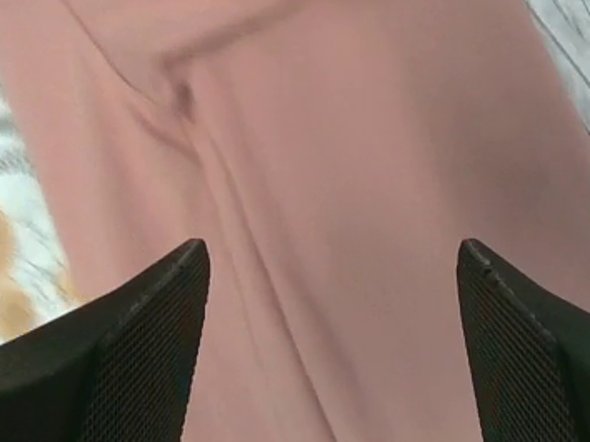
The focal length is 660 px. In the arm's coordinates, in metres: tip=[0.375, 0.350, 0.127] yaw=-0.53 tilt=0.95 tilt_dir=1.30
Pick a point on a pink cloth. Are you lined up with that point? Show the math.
Pink cloth: pixel (267, 49)
Going straight down, the gripper lands at: (431, 227)
Offset right in the picture ≈ -0.068 m
Offset up in the picture ≈ 0.074 m
Picture right, in the arm's axes = (cos(yaw), sin(yaw)) = (cos(-0.53), sin(-0.53)) = (0.863, -0.506)
Picture up, in the arm's axes = (-sin(yaw), cos(yaw)) = (0.506, 0.863)
Move = offset right × picture right + offset up × picture up = -0.068 × (0.863, -0.506) + 0.074 × (0.506, 0.863) = (-0.021, 0.098) m
Goal = tip + move = (0.375, 0.350) + (-0.021, 0.098) = (0.354, 0.448) m
Distance to move = √((-0.021)² + 0.098²) = 0.100 m
Lined up (within 0.02 m)? 0.100 ≥ 0.02, so no
